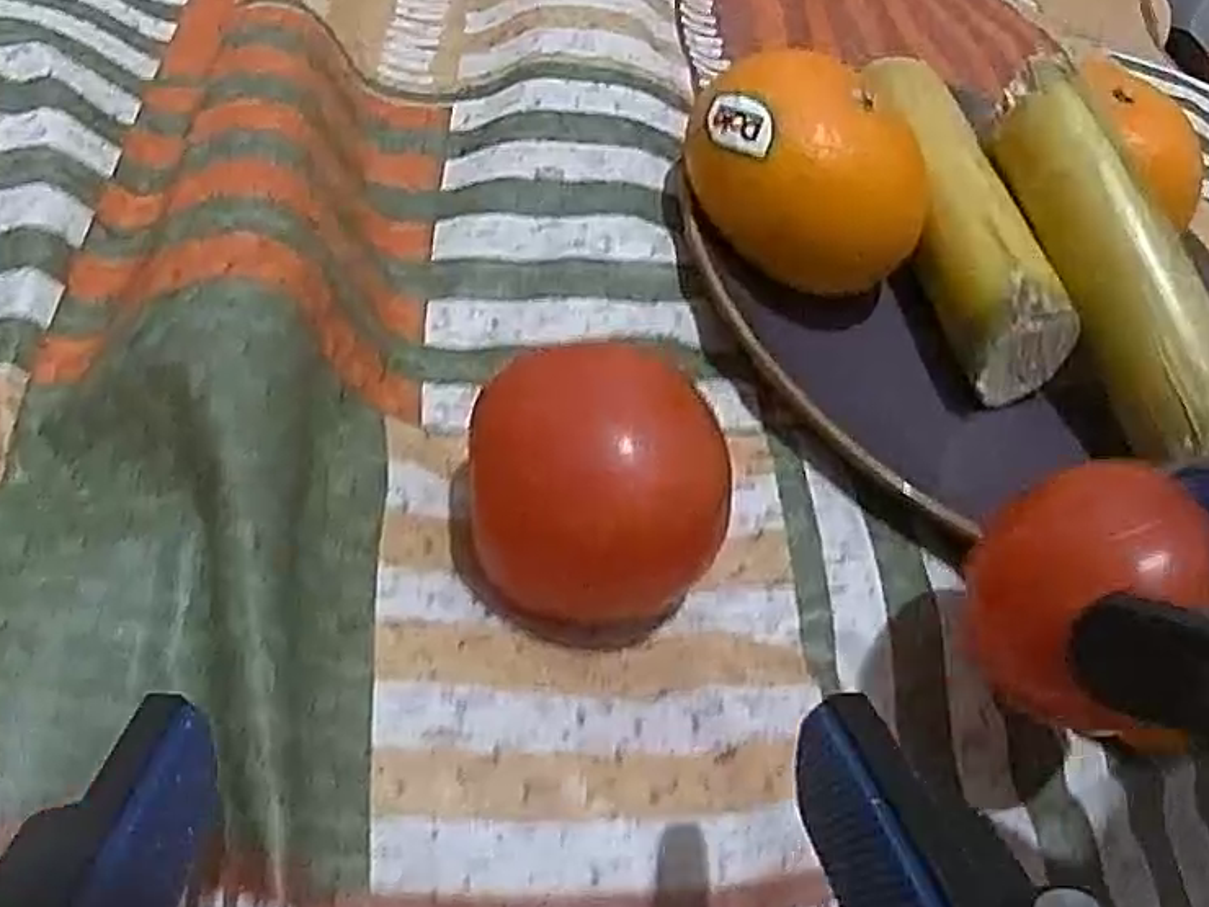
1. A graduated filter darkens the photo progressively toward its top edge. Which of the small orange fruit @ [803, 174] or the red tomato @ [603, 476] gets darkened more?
The small orange fruit.
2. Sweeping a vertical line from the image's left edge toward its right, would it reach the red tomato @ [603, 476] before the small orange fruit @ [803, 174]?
Yes.
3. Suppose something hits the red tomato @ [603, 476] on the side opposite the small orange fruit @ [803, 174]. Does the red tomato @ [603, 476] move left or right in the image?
Right.
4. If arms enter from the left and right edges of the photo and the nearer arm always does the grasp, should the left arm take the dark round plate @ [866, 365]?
No.
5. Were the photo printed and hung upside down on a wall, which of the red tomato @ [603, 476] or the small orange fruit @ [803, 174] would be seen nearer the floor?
The small orange fruit.
